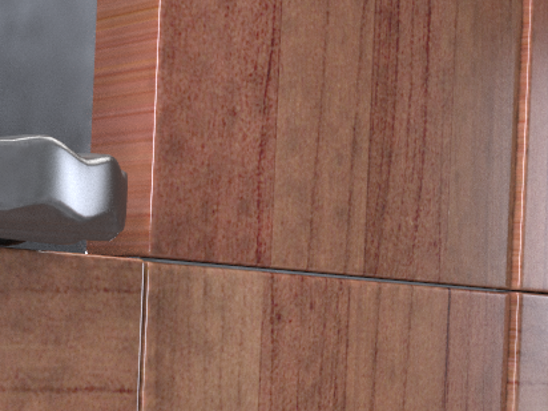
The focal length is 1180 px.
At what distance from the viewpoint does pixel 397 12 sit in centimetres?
65

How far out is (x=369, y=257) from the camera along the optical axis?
0.63 metres

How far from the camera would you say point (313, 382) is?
585 millimetres

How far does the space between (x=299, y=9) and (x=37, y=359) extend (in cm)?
23

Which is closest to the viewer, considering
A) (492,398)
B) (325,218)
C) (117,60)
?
(117,60)

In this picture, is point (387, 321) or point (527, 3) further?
point (527, 3)

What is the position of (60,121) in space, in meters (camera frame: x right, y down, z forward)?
(-0.10, -0.04, 0.54)

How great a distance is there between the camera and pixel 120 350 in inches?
19.0

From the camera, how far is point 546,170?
770 mm

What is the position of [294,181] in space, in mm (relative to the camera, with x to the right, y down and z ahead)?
(9, -11, 578)

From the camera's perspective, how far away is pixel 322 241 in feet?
1.95

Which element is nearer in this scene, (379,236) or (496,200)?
(379,236)

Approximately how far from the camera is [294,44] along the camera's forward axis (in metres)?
0.58

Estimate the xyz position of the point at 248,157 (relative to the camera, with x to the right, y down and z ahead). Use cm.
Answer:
(-1, -2, 55)

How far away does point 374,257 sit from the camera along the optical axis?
63cm

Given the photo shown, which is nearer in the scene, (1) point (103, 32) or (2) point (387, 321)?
(1) point (103, 32)

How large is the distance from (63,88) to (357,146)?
0.52ft

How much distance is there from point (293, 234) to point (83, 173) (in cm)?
25

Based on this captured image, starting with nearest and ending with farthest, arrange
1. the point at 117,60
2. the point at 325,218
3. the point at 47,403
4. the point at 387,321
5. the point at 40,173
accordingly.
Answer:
the point at 40,173 → the point at 47,403 → the point at 117,60 → the point at 325,218 → the point at 387,321

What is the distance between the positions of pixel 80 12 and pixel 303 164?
0.13 meters

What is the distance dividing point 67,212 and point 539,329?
0.49 m

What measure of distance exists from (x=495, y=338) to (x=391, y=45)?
20cm

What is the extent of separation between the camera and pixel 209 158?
1.74 feet
